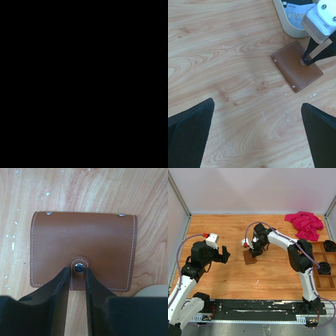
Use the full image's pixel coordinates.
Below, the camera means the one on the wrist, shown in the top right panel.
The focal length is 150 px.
Question: State whether the cream tray at (289, 29) appears left or right of the gripper.
Answer: Right

Question: tcp to the cards at (295, 16) along the approach axis, how far
Measure in cm. Roughly is fine. Don't use digits.
Answer: Twenty-nine centimetres

Question: What is the projected distance from the fingertips to the cream tray at (289, 29) along the approach direction, in cm? Roughly is fine. Don't use digits.
Answer: Twenty-five centimetres

Question: How far do I need to slide sideways to line up with the cards at (295, 16), in cm? Roughly is fine. Don't use digits.
Answer: Right: nine centimetres

